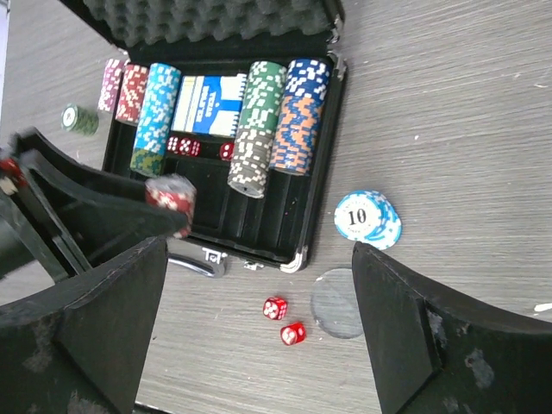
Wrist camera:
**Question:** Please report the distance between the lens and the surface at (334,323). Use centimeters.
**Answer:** 34.7 centimeters

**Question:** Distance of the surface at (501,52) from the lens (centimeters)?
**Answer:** 31.0 centimeters

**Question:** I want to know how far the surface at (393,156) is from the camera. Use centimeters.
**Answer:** 34.2 centimeters

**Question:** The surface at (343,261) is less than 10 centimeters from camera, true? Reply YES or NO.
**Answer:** NO

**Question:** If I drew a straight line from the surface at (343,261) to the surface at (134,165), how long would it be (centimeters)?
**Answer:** 26.2 centimeters

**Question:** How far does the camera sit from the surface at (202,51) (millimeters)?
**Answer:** 408 millimeters

